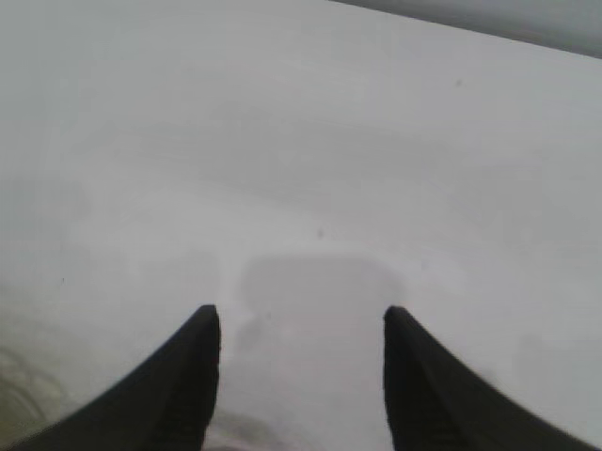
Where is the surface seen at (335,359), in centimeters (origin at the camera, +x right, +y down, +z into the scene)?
(1.6, 7.2, 24.0)

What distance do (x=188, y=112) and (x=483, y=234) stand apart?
0.606 feet

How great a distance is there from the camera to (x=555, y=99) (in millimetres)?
303

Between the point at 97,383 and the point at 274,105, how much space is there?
18.2cm

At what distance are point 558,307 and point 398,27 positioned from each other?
20.3 centimetres

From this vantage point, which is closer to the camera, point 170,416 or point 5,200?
point 170,416

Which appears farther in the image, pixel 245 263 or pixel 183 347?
pixel 245 263

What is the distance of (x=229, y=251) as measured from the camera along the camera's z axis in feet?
0.862

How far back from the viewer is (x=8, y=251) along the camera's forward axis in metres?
0.268

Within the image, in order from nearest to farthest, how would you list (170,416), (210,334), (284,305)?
(170,416) < (210,334) < (284,305)

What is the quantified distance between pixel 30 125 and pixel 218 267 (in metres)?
0.148

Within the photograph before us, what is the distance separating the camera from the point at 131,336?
25.1cm

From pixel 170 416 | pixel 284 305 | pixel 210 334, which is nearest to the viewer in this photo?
pixel 170 416

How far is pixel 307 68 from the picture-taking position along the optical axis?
0.310m

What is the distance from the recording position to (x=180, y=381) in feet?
0.281

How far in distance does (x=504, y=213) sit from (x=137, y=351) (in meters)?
0.208

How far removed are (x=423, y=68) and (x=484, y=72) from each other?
3.9 centimetres

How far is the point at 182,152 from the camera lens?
0.284 meters

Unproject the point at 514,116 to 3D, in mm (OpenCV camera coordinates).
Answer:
(127, -60, 294)

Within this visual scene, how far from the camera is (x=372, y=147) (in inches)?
11.05

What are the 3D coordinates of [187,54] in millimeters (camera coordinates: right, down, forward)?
(-76, -105, 317)

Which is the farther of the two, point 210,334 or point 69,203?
point 69,203

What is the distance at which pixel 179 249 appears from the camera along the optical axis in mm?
265
